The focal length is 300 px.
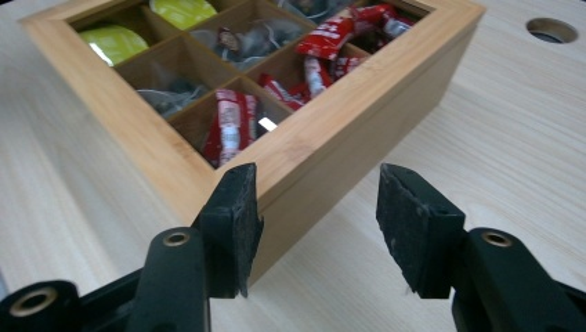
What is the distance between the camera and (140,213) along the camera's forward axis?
0.716ft

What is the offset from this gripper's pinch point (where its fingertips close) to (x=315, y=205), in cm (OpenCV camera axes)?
(0.5, 1.8, 7.2)

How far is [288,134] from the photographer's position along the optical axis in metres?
0.14

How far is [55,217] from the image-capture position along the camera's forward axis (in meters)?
0.22

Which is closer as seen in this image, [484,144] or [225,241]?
[225,241]

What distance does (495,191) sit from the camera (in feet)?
0.72

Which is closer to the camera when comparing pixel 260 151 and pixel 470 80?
pixel 260 151

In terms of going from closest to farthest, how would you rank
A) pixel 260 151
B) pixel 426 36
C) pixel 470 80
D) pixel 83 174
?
pixel 260 151 < pixel 426 36 < pixel 83 174 < pixel 470 80

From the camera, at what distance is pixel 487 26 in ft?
1.10

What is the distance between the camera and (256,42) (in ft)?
0.74

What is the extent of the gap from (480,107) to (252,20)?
212 millimetres

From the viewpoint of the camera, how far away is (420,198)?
0.245 ft

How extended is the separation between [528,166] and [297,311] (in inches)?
8.06

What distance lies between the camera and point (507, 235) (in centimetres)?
6.6

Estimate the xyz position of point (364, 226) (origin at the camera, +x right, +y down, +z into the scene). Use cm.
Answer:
(4.9, 4.2, 20.7)

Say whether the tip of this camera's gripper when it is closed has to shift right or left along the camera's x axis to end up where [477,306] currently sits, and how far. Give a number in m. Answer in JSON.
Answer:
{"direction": "right", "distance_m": 0.030}

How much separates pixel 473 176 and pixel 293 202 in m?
0.15

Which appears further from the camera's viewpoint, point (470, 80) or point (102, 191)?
point (470, 80)

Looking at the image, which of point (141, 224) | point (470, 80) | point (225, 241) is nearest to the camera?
point (225, 241)

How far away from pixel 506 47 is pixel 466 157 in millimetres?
164

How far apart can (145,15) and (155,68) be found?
0.07 meters

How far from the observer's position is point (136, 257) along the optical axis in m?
0.20

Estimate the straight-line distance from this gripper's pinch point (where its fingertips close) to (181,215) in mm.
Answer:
55

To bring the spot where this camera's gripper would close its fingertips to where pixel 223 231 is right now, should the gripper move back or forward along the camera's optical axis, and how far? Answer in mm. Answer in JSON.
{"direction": "back", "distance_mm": 44}

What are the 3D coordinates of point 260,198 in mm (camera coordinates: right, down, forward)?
(-13, 14, 125)

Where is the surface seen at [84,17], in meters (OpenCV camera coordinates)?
(-0.152, -0.109, 0.218)

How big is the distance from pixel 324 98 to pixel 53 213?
21.6 centimetres
